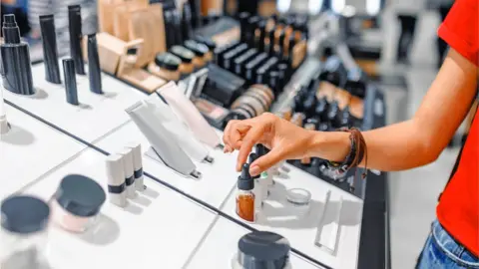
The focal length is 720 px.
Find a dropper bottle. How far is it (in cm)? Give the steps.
Pixel: (245, 195)
Endpoints: (244, 163), (246, 220)
Span in pixels = √((246 - 244)² + (220 - 163)²) = 57 px
True span ≈ 8.5 cm
Distance from the camera = focal length × true span / span in pixels = 720 × 8.5 / 57 = 107.4 cm
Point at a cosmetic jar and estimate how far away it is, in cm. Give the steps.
Pixel: (77, 202)
Endpoints: (67, 230), (87, 177)
Span in pixels = √((87 - 67)² + (230 - 177)²) = 57 px
True span ≈ 7.1 cm
Distance from the camera = focal length × true span / span in pixels = 720 × 7.1 / 57 = 89.7 cm
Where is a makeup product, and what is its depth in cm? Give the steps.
Pixel: (161, 140)
Endpoints: (132, 106), (195, 177)
Span in pixels = √((195 - 132)² + (177 - 106)²) = 95 px
True span ≈ 15.1 cm
Distance from the camera = focal length × true span / span in pixels = 720 × 15.1 / 95 = 114.4 cm
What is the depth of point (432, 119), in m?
1.102
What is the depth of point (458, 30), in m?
1.050
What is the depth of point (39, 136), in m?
1.065
